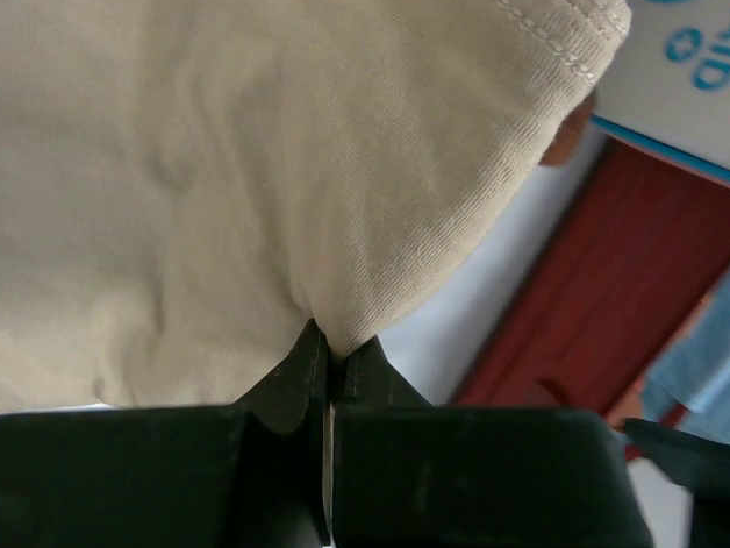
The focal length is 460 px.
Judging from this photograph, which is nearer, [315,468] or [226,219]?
[315,468]

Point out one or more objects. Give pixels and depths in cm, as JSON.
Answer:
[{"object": "fabric", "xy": [227, 169], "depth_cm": 15.2}]

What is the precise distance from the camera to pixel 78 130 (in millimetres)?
161

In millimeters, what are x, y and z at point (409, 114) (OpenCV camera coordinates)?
(11, -38, 108)

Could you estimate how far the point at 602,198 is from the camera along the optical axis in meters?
0.335

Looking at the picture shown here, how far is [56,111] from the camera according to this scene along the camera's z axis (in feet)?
0.512

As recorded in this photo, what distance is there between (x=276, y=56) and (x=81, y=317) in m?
0.138

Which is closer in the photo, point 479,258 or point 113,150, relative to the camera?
point 113,150

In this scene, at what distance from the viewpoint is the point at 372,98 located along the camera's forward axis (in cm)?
11.2

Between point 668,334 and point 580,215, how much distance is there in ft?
0.350

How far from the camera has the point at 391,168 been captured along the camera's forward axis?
11.0 centimetres

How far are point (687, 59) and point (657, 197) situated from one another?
0.372ft

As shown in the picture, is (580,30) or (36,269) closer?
(580,30)

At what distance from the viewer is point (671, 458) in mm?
234

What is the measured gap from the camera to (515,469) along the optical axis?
0.102 ft

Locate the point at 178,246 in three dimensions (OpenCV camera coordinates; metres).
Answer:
(-0.070, -0.010, 0.170)

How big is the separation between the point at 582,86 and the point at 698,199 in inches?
9.64

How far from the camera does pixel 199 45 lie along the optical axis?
14.5 cm
